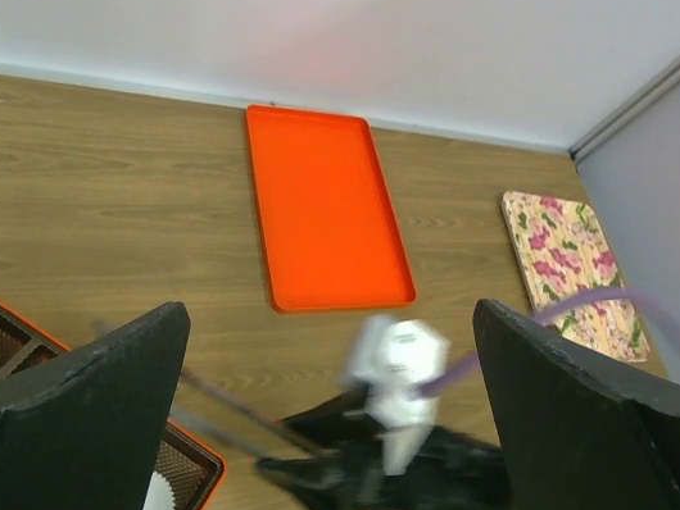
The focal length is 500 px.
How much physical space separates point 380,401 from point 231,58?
1.884 feet

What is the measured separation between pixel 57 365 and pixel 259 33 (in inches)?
25.03

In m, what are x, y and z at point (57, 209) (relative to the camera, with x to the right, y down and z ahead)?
(-0.318, -0.051, 0.556)

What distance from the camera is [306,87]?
0.748m

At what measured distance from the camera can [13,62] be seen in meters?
0.611

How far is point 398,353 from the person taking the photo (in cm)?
25.6

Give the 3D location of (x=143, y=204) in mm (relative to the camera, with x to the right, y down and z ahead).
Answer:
(-238, -61, 600)

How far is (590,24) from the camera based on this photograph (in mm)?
746

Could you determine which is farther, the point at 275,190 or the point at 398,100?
the point at 398,100

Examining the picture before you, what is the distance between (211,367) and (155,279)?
118mm

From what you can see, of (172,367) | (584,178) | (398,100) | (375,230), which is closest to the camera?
(172,367)

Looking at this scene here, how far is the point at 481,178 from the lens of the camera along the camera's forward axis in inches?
34.19

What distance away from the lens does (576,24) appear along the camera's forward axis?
740 mm

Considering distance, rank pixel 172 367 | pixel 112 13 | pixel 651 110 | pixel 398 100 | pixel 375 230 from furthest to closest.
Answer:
pixel 651 110 → pixel 398 100 → pixel 375 230 → pixel 112 13 → pixel 172 367

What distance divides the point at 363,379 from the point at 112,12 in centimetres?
55.7

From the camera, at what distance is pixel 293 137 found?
2.426 ft

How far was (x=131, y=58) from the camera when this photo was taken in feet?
2.101

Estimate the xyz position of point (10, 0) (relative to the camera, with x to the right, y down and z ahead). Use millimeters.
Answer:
(-366, -283, 545)

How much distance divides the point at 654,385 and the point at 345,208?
642mm

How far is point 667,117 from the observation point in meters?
0.889

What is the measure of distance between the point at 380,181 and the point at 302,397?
351 millimetres

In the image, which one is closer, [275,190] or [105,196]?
[105,196]
